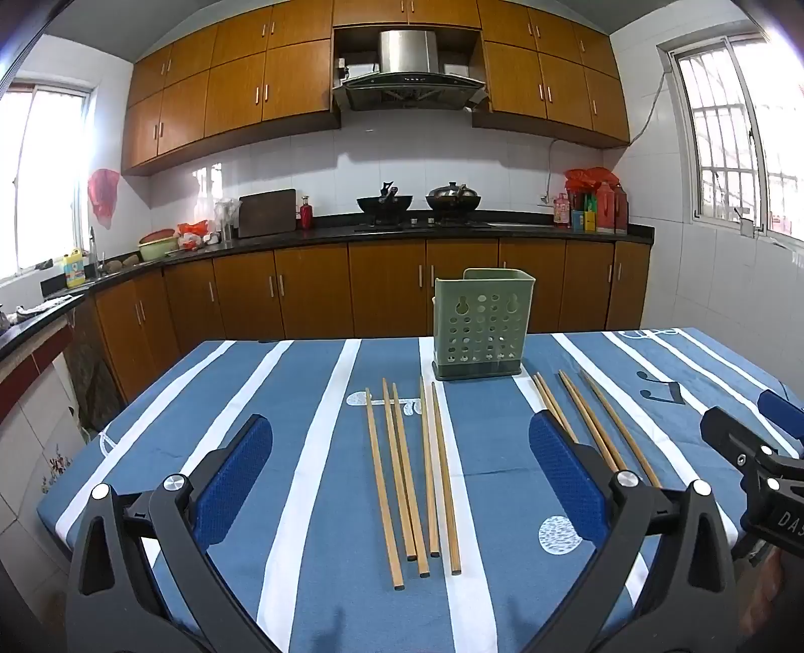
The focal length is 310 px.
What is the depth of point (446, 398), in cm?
38.5
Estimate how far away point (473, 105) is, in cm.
162.6
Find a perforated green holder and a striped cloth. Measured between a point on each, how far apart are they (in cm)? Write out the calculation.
Perforated green holder: pixel (481, 311), depth ≈ 39.2 cm
Striped cloth: pixel (302, 558), depth ≈ 17.5 cm
Gap in the image plane ≈ 26.3 cm
Depth gap = 39.2 - 17.5 = 21.7 cm
Distance = √(gap in the image plane² + depth gap²) = √(26.3² + 21.7²) = 34.1 cm
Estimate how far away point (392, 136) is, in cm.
177.7
